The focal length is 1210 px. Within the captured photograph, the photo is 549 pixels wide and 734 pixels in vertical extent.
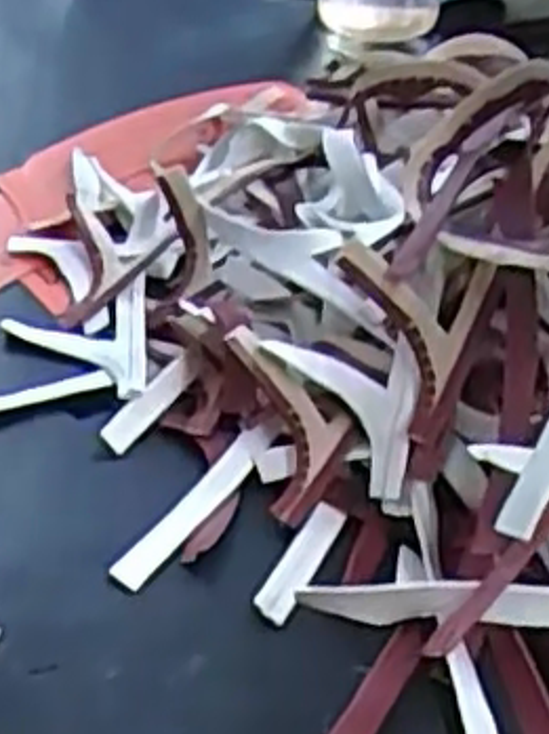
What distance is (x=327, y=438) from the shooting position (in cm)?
40.0

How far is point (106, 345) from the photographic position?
0.443 m

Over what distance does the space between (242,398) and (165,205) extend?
4.52 inches

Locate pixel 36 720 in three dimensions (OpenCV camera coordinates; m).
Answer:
(-0.065, 0.096, 0.330)

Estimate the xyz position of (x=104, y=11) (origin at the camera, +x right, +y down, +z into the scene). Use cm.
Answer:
(-10.1, -21.1, 71.0)

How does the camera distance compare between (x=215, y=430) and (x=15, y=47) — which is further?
(x=15, y=47)

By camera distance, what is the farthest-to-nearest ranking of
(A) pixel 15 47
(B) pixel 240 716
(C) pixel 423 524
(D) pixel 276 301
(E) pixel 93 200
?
1. (A) pixel 15 47
2. (E) pixel 93 200
3. (D) pixel 276 301
4. (C) pixel 423 524
5. (B) pixel 240 716

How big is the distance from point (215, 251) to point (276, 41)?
24.6 cm

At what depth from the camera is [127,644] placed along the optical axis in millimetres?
353

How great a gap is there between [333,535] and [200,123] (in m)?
0.253

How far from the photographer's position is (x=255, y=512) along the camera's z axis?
395mm

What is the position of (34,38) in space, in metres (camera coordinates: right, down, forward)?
(-0.133, -0.183, 0.662)

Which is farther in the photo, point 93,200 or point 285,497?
point 93,200

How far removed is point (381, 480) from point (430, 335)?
48mm

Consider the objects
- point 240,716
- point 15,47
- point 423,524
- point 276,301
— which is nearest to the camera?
point 240,716

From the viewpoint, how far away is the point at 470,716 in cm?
33.4

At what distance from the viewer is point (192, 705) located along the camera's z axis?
1.120 ft

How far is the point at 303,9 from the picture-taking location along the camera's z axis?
0.720 m

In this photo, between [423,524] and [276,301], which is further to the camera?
[276,301]

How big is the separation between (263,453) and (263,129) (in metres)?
0.171

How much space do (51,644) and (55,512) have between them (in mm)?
52

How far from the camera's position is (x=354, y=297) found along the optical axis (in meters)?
0.411

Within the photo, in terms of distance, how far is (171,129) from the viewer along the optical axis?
0.585 meters
